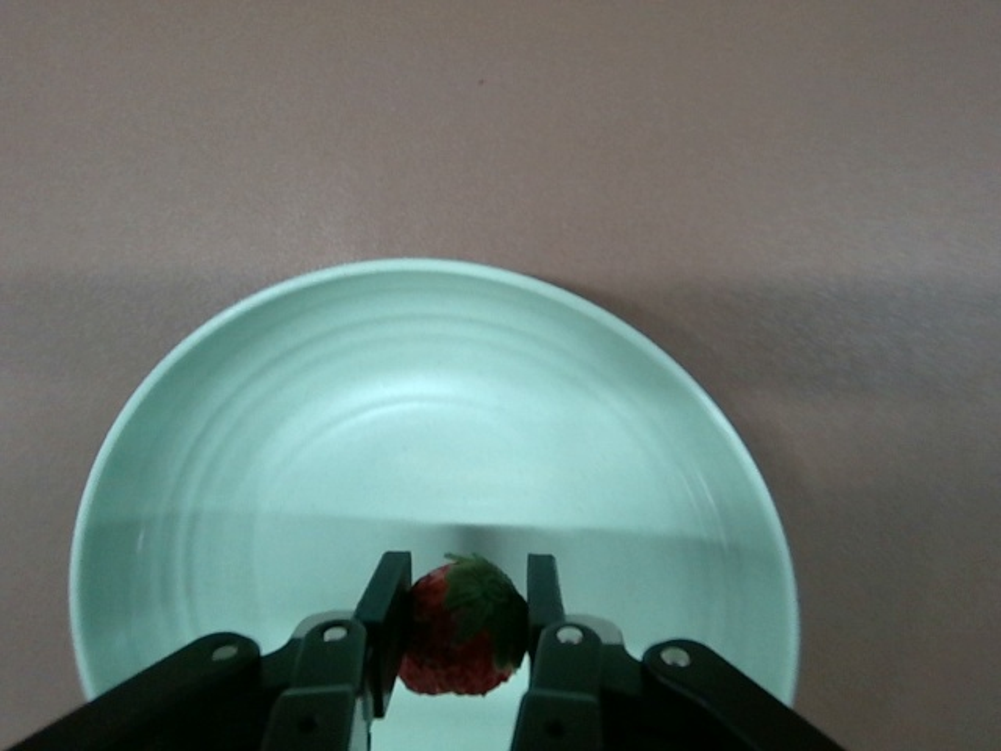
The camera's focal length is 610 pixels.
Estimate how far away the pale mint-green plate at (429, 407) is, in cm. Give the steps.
True size ≈ 17.8 cm
Edges: (92, 476), (763, 481)
Size in the image = √((763 − 92)² + (481 − 476)²) = 671 px
Distance = focal length × true size ÷ size in the image = 610 × 17.8 ÷ 671 = 16.2 cm
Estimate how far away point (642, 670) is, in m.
0.112
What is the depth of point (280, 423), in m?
0.178
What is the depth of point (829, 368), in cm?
17.0
